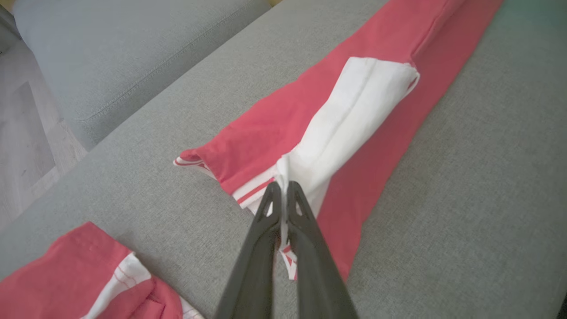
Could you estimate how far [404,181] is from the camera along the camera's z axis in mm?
176

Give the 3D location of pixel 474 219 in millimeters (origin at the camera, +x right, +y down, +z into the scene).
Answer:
(145, 38, 159)

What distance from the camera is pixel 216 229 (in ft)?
0.601

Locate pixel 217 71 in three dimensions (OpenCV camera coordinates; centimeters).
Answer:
(-9.3, -13.7, 30.3)

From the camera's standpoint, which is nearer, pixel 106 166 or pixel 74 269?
pixel 74 269

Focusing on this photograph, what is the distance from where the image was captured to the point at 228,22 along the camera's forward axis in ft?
1.612

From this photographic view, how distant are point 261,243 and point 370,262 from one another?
0.117 metres

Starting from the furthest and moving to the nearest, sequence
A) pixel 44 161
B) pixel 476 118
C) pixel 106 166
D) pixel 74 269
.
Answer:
pixel 44 161, pixel 106 166, pixel 476 118, pixel 74 269

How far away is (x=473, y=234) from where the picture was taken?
0.155 m

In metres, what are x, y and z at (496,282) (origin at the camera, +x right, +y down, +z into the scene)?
(0.150, 0.080, 0.144)

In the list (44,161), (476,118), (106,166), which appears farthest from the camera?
(44,161)

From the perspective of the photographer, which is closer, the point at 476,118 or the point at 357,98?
the point at 357,98

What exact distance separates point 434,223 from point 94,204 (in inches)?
12.96

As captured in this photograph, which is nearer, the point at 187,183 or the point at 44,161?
the point at 187,183

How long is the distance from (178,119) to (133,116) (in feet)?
0.326

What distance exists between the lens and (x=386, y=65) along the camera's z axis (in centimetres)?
13.2

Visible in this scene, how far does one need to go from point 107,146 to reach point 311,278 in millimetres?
340

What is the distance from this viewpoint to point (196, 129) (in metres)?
0.247

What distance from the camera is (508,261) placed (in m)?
0.148

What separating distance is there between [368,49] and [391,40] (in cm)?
2.6

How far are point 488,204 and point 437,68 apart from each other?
139 mm

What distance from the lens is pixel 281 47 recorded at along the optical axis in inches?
11.48

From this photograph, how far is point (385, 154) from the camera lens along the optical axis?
0.180 m
